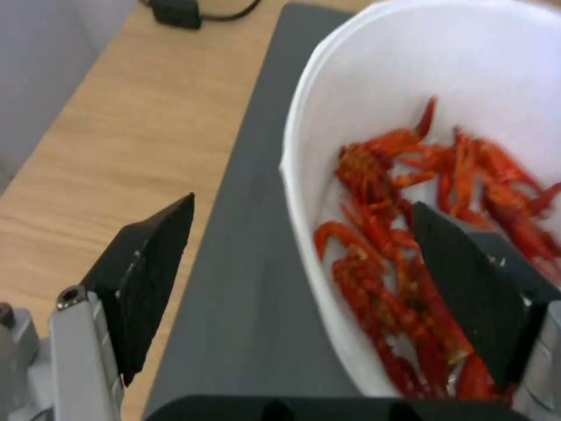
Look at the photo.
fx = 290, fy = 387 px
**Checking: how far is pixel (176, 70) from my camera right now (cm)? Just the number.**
31.3

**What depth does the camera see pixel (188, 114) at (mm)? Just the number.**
285

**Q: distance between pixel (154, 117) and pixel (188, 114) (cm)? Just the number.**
3.4

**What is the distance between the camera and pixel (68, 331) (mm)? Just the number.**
66

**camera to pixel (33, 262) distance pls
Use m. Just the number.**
0.220

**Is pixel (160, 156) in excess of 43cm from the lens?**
No

